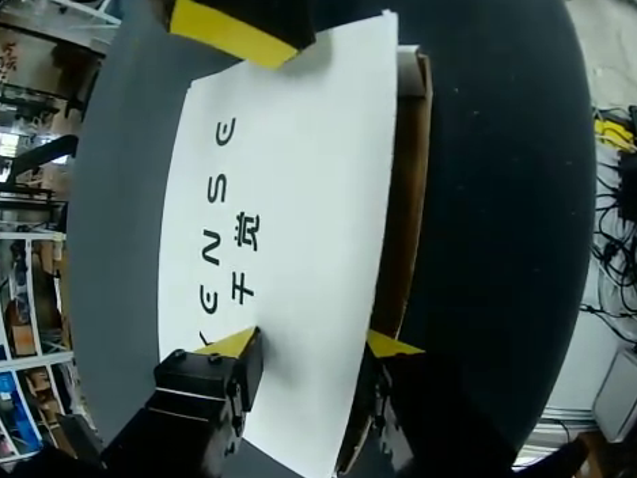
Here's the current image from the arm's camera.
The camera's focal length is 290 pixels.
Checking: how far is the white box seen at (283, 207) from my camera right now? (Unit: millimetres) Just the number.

109

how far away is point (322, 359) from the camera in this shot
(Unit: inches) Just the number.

3.8

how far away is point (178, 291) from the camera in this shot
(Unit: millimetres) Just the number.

151

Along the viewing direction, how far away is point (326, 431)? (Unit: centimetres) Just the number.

9.6

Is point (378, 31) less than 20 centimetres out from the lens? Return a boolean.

true

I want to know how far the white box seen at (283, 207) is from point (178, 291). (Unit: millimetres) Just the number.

91

